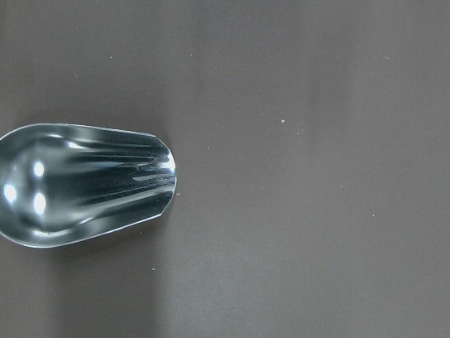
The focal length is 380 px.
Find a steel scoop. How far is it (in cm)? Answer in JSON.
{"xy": [57, 185], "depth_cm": 31.3}
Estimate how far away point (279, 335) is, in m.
0.355
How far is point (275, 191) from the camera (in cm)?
34.7
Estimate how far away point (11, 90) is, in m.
0.330
